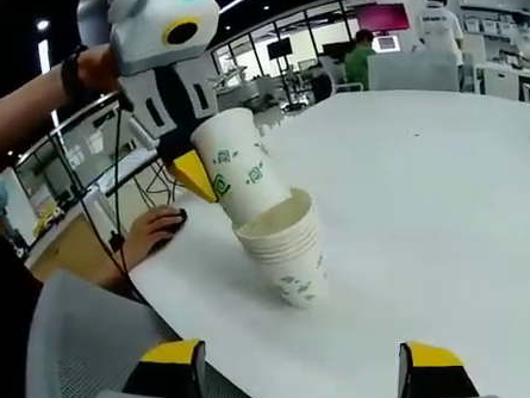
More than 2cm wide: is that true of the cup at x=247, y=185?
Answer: Yep.
